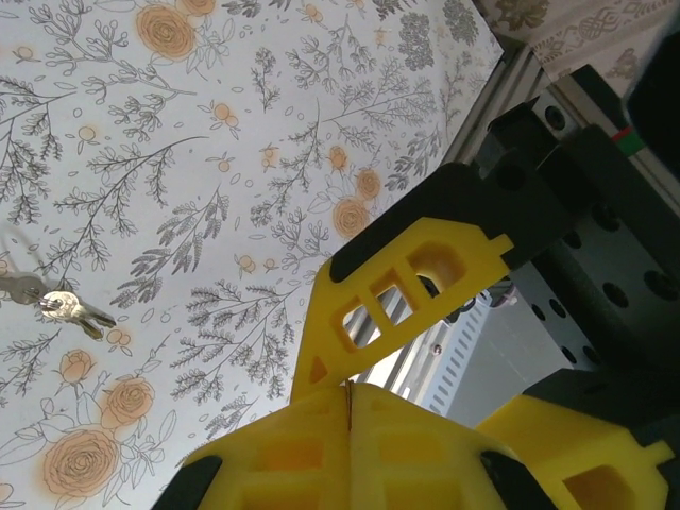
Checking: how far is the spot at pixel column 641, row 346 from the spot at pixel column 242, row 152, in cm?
~29.0 centimetres
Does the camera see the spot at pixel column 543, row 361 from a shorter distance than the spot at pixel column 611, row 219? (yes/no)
No
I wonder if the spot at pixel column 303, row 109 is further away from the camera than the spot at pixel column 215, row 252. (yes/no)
Yes
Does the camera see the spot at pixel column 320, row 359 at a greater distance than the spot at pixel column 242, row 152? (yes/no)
No
